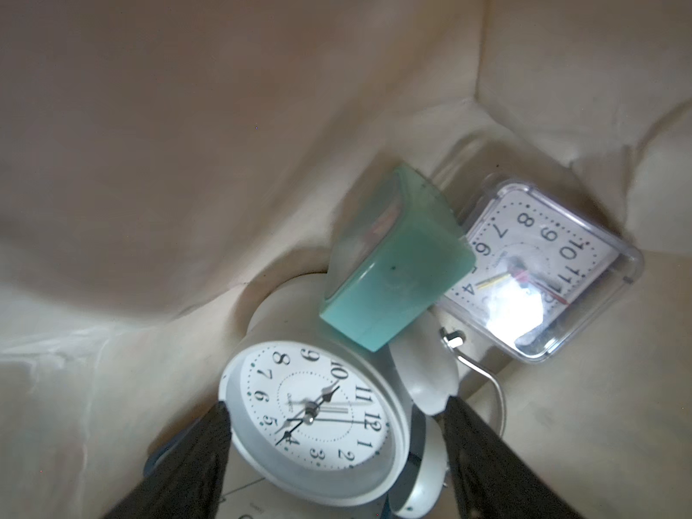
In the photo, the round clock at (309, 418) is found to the left of the gripper.
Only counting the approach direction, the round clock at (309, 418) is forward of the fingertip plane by 0.047 m.
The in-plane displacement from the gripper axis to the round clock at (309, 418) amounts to 0.014 m to the left and 0.064 m down.
